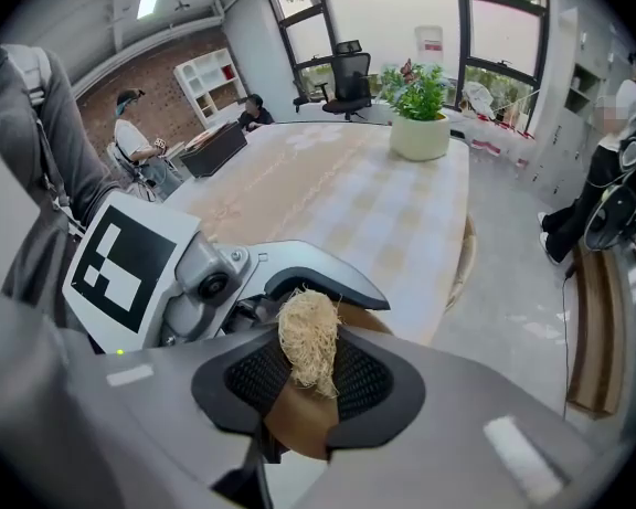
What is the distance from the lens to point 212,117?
78.94 inches

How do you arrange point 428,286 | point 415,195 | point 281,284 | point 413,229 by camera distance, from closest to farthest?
point 281,284, point 428,286, point 413,229, point 415,195

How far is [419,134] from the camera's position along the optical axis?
232 millimetres

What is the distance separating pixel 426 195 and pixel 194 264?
11.71 inches

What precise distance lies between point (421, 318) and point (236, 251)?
0.588 feet

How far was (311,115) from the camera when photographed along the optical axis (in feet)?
7.029

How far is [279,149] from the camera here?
41.8cm

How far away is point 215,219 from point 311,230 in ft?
0.735

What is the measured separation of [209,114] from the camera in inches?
76.62

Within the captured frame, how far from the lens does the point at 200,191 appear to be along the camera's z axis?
1.334 feet

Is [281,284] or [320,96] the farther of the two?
[320,96]

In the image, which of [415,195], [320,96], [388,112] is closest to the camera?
[415,195]

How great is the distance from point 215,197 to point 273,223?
0.227 m

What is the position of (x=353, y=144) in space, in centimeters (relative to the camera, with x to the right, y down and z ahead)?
(8.9, -26.6, 35.0)

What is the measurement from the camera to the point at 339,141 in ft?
1.215

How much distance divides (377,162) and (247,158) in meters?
0.381

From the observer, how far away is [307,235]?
9.41 inches

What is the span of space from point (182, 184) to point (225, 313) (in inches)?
26.32

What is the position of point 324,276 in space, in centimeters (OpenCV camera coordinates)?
(0.4, 1.6, 12.0)

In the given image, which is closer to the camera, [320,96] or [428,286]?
[428,286]

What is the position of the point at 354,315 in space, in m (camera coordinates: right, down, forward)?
(0.029, 0.048, 0.128)

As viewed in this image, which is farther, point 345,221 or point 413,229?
point 345,221

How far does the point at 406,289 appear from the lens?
0.170m
